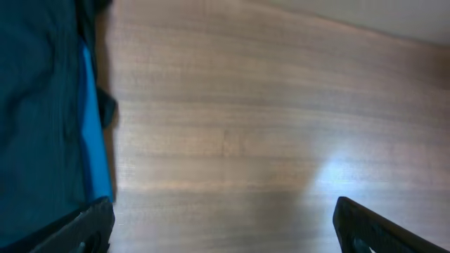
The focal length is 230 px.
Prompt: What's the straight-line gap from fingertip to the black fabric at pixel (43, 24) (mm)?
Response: 332 mm.

